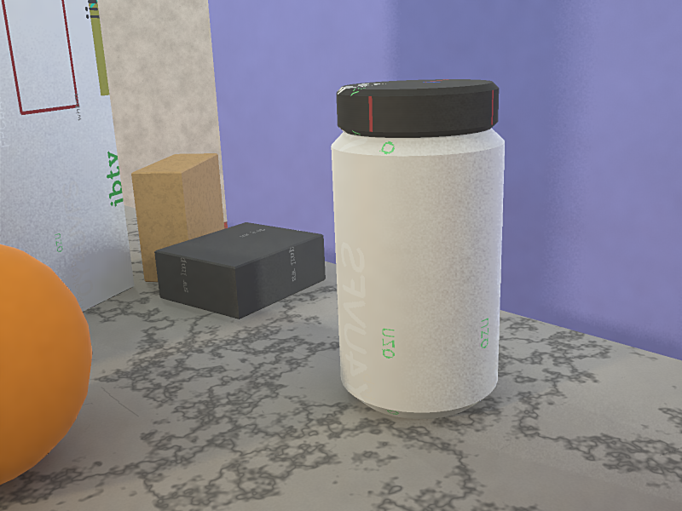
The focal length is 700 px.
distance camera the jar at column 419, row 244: about 22.5 centimeters
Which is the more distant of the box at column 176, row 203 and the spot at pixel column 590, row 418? the box at column 176, row 203
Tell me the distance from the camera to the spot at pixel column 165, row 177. about 38.9 centimeters
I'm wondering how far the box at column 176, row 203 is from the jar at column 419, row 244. about 20.6 centimeters
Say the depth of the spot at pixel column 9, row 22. about 31.0 centimeters
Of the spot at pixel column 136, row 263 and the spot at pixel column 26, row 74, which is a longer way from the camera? the spot at pixel column 136, row 263
